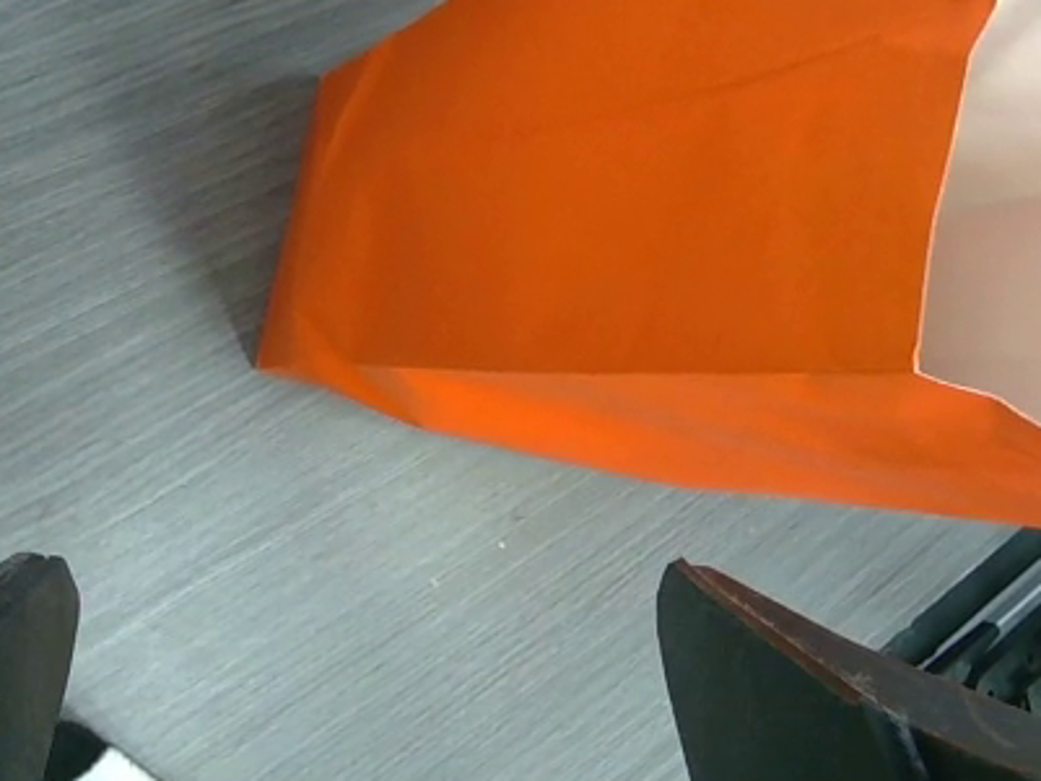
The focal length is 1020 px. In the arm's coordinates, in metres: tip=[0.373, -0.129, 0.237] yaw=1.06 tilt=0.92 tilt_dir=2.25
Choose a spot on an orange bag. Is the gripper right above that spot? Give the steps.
Orange bag: at (611, 224)
Going straight down, the gripper lands at: (84, 476)
Offset right in the picture ≈ 0.065 m
Offset up in the picture ≈ 0.059 m
Picture right, in the arm's axes = (cos(yaw), sin(yaw)) = (cos(1.06), sin(1.06)) = (0.489, 0.872)
Picture up, in the arm's axes = (-sin(yaw), cos(yaw)) = (-0.872, 0.489)
Move = offset right × picture right + offset up × picture up = 0.065 × (0.489, 0.872) + 0.059 × (-0.872, 0.489) = (-0.020, 0.086) m
New position = tip + move = (0.373, -0.129) + (-0.020, 0.086) = (0.353, -0.043) m
Length of the move = √((-0.020)² + 0.086²) = 0.088 m
Lined up (within 0.02 m)? 0.088 ≥ 0.02, so no
